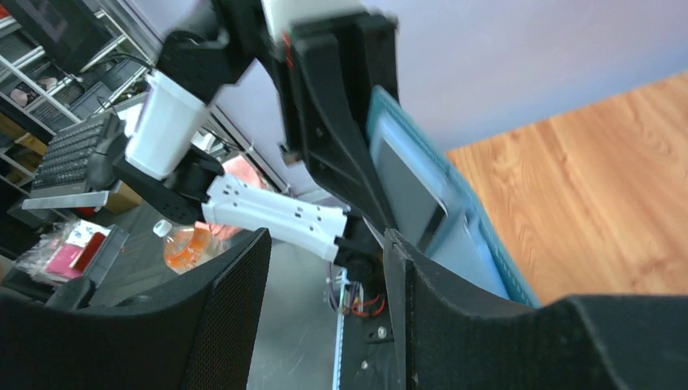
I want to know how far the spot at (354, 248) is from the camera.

Somewhere near 462 mm.

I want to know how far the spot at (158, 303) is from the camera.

Somewhere near 70 mm.

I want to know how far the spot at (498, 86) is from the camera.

Somewhere near 641 mm.

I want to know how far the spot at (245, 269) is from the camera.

Somewhere near 107 mm.

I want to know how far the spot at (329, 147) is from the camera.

Somewhere near 228 mm.

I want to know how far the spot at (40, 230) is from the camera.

Somewhere near 3620 mm.

